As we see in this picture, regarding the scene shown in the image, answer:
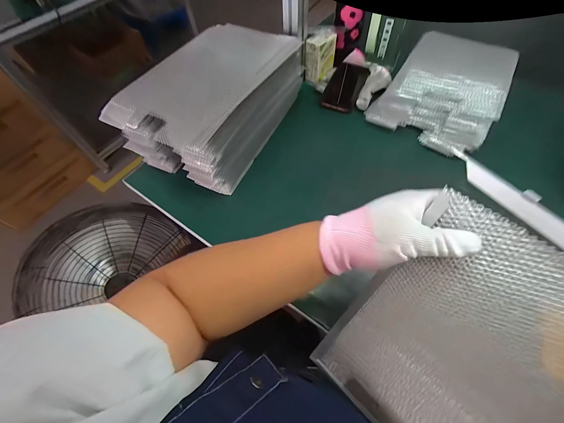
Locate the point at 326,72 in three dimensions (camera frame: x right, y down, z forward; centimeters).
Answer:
(11.1, -35.1, 66.1)

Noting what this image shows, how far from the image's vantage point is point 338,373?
0.39 m

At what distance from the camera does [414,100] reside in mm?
526

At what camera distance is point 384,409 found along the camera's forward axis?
0.35 m

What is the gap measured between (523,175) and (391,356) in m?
1.00

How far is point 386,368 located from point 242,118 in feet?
1.46

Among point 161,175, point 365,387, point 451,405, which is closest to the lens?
point 451,405

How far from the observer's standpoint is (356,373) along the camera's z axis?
1.202 feet

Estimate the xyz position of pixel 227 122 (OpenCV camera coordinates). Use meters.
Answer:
(-0.093, -0.151, 0.446)

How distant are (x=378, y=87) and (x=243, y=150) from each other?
14.45 inches

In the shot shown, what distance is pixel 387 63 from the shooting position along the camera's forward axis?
26.04 inches

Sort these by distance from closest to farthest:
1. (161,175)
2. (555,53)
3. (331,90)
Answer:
(161,175)
(331,90)
(555,53)

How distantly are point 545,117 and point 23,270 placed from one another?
1.61 meters

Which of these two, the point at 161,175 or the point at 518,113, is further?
the point at 518,113

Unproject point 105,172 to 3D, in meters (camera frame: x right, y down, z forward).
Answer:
(-0.985, -0.220, 1.465)

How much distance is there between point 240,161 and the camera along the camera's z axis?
1.708 feet

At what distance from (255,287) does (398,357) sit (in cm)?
19.3

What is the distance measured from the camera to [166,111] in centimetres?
51.0

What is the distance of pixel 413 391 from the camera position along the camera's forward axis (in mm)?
312

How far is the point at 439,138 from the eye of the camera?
0.53 meters

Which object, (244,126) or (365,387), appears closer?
(365,387)

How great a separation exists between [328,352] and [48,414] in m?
0.34
